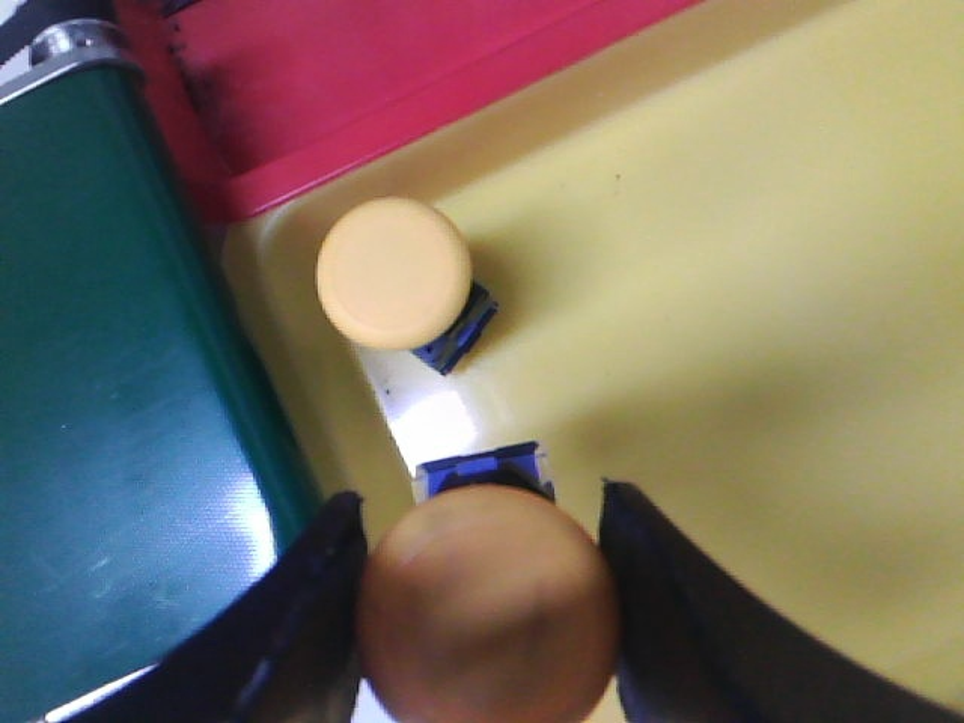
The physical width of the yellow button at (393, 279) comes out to 3.8 cm.
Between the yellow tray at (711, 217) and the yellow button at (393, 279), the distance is 12.8 cm.
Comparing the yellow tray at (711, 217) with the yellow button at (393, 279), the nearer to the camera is the yellow button.
